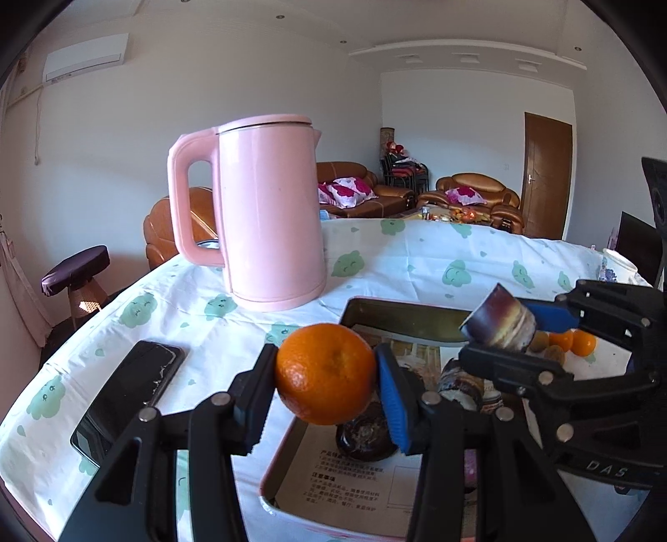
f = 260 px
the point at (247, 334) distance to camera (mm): 265
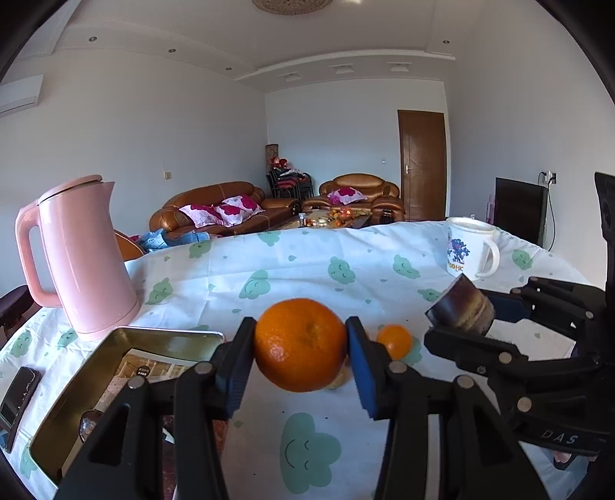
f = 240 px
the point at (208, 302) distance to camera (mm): 335
